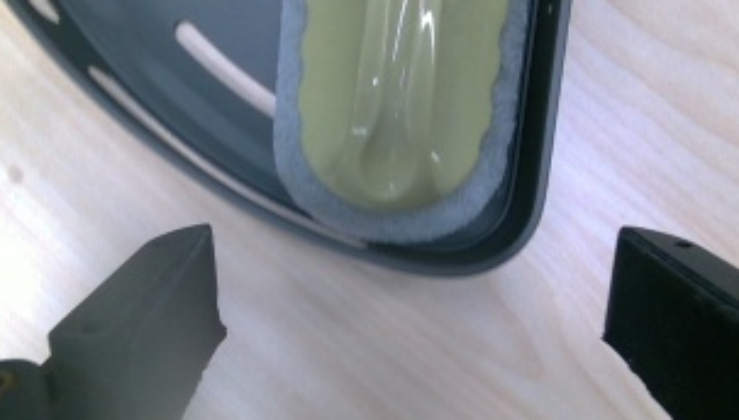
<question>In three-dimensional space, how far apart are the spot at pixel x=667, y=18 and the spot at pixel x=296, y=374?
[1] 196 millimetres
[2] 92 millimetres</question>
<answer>1</answer>
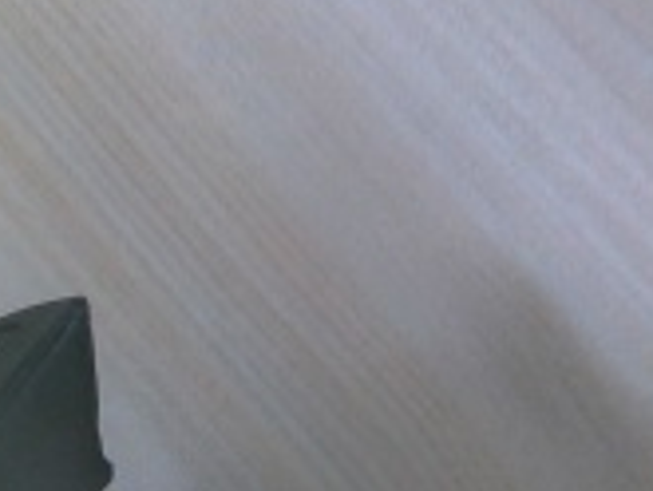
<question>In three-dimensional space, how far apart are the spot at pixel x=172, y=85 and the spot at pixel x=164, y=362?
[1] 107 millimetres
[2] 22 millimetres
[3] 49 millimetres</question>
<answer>3</answer>
